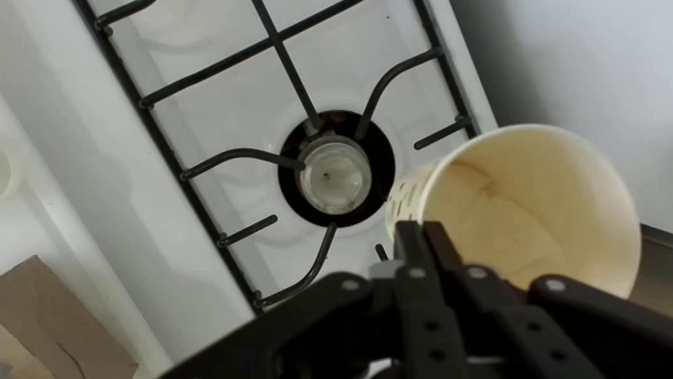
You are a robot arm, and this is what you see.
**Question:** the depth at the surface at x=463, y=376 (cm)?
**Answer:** ~8 centimeters

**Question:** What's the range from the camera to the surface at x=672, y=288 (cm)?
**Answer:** ~39 centimeters

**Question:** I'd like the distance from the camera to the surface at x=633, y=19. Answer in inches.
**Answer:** ~12 inches

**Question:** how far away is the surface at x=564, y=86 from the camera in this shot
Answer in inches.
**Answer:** ~15 inches

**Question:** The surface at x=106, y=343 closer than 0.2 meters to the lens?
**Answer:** No

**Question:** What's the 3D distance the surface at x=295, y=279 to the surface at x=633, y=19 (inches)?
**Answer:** ~12 inches

